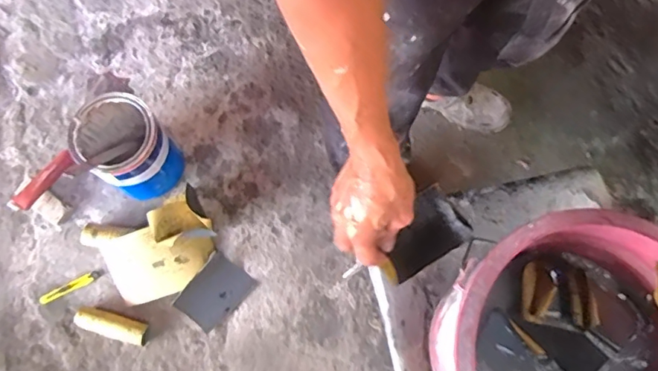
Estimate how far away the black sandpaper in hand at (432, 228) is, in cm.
58.1
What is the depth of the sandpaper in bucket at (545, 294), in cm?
56.4
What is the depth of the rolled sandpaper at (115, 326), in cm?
109.9
